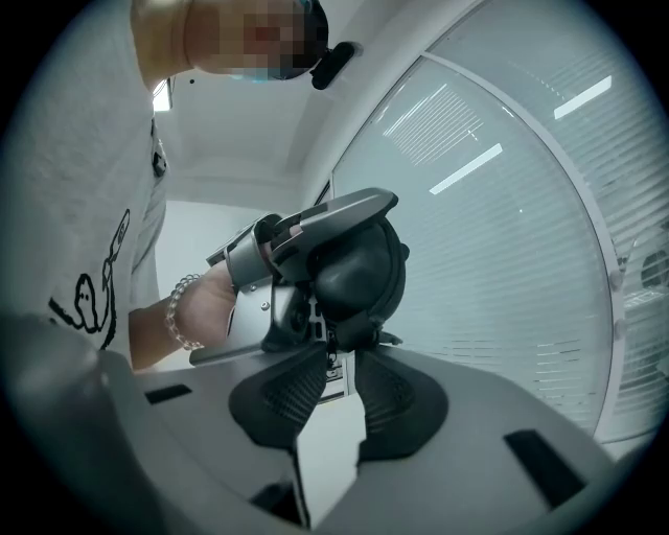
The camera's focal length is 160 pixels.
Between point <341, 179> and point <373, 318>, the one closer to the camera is point <373, 318>.
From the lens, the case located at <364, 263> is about 11.5 centimeters away.
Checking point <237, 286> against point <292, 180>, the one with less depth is point <237, 286>.
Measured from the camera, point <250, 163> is 214.5 centimeters away.
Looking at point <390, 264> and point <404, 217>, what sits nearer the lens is point <390, 264>.
